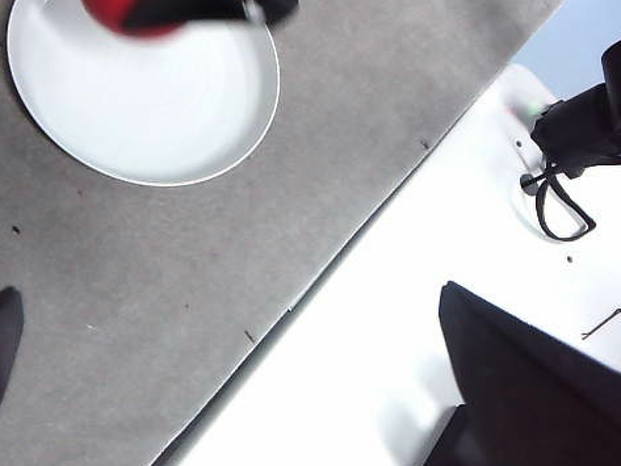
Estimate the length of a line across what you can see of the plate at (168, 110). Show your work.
Real size ≈ 18.2 cm
Opposite edges: (8, 27), (264, 133)
Size in the image = √((264 − 8)² + (133 − 27)²) = 277 px
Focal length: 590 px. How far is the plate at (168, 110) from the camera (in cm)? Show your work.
Distance = focal length × real size / size in the image = 590 × 18.2 / 277 = 38.8 cm
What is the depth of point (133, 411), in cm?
34.4
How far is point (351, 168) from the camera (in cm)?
45.5
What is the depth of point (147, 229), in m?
0.382
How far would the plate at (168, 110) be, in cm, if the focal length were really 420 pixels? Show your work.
Distance = focal length × real size / size in the image = 420 × 18.2 / 277 = 27.6 cm
